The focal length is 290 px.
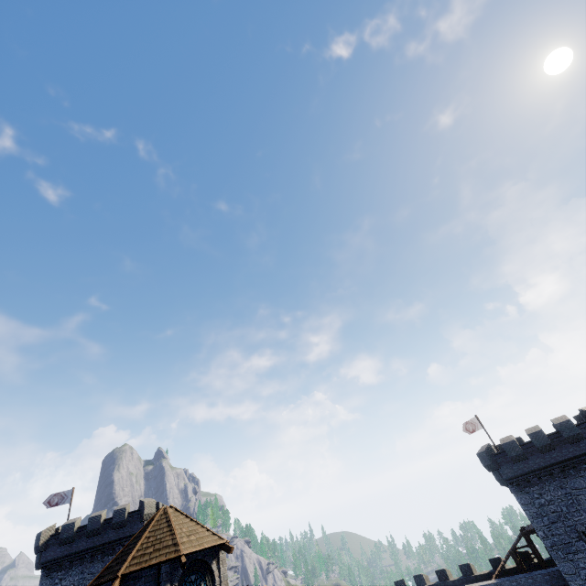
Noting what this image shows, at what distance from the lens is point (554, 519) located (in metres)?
26.4

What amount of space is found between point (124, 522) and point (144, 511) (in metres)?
2.13

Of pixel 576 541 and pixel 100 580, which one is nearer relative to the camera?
pixel 100 580

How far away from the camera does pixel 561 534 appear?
25.8 metres

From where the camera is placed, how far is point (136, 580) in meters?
12.1

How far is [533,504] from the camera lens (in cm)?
2750

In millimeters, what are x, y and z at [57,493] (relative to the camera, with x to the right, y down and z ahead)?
(-28214, 24051, 35062)

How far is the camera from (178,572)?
12633 mm

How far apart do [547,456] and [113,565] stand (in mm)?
35393

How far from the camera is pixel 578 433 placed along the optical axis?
26.7 metres

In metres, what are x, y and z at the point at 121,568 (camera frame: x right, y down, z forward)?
(-7.15, 11.46, 12.20)

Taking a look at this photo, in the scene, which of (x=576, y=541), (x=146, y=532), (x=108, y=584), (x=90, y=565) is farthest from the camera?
(x=90, y=565)

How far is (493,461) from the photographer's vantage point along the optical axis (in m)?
29.8

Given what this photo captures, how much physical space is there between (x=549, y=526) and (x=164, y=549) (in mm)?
33259

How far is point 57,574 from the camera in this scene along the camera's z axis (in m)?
30.0

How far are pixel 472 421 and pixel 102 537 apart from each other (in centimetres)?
4514

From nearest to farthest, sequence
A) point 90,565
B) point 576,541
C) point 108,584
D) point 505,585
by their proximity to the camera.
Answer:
point 108,584 < point 576,541 < point 505,585 < point 90,565

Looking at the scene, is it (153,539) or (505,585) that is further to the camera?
(505,585)

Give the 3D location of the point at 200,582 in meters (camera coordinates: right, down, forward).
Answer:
(-4.20, 13.10, 13.24)

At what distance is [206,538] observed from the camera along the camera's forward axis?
14.0 meters

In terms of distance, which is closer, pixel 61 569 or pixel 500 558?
pixel 61 569

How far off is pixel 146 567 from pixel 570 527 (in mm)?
34465

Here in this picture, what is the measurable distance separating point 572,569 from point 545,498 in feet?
16.1
